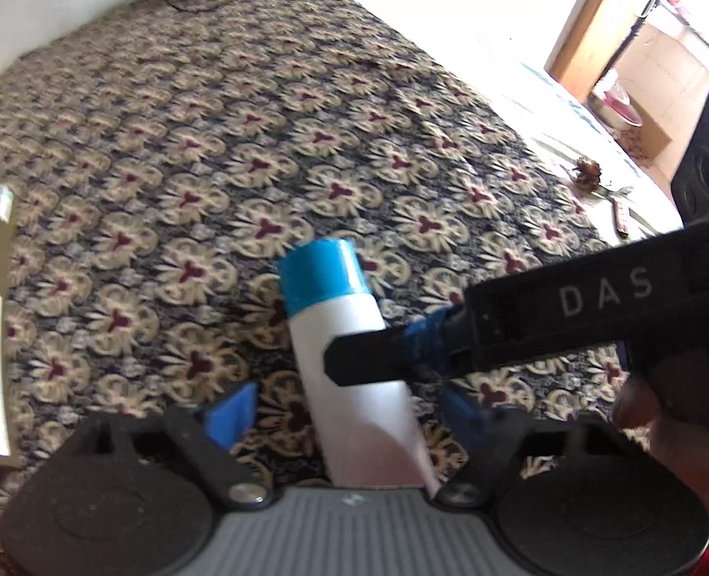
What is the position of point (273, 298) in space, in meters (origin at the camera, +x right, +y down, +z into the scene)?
(-0.040, 0.005, 0.177)

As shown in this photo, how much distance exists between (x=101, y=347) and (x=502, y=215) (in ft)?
0.810

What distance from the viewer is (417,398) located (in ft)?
0.532

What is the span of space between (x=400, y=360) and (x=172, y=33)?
428 mm

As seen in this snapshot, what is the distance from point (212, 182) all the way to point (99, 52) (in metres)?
0.323

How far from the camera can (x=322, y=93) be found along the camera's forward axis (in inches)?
10.01

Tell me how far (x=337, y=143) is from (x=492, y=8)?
0.882m

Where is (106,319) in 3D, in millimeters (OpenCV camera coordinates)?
(-131, 16, 160)

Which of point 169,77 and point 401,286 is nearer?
point 401,286

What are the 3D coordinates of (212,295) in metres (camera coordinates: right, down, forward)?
(-0.071, 0.004, 0.173)

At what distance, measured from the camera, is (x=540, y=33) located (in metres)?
0.837

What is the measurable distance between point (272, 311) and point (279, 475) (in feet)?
0.255

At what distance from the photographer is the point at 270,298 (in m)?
0.176

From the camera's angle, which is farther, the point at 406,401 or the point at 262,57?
the point at 262,57

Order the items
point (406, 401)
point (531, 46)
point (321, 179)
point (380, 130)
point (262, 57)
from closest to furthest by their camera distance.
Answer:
point (406, 401) < point (321, 179) < point (380, 130) < point (262, 57) < point (531, 46)

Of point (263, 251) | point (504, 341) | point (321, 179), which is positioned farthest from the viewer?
point (321, 179)

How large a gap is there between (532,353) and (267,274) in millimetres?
142

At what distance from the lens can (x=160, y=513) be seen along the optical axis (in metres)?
0.048

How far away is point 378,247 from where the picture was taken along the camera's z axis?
19.6 centimetres

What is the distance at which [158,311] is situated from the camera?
16.6cm

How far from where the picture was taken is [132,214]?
0.189 metres

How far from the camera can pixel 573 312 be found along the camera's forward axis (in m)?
0.060

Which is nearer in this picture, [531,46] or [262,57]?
[262,57]
